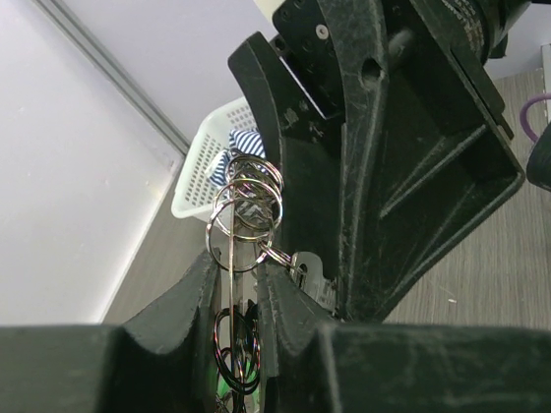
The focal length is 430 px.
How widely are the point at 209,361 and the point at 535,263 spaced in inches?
17.99

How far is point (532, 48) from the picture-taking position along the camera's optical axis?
24.77 inches

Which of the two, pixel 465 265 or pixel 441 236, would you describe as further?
pixel 465 265

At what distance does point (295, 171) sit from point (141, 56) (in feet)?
2.49

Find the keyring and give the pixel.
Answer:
(245,207)

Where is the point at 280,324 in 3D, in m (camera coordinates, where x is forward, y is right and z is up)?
(0.080, 0.001, -0.022)

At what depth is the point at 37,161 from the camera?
2.386 ft

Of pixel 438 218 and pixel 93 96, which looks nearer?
pixel 438 218

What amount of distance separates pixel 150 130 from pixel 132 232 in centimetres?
23.6

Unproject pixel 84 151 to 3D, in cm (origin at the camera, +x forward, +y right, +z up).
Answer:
(80.3, -37.4, 10.7)

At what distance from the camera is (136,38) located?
0.79 metres

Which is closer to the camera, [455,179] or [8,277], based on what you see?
[455,179]

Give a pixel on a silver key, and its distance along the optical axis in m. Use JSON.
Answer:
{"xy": [309, 269], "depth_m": 0.159}

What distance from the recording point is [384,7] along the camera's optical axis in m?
0.14

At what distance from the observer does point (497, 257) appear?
475mm

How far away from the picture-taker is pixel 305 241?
16.6 cm

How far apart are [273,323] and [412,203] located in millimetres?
79

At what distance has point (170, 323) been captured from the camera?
0.08 metres

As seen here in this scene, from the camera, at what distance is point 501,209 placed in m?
0.51
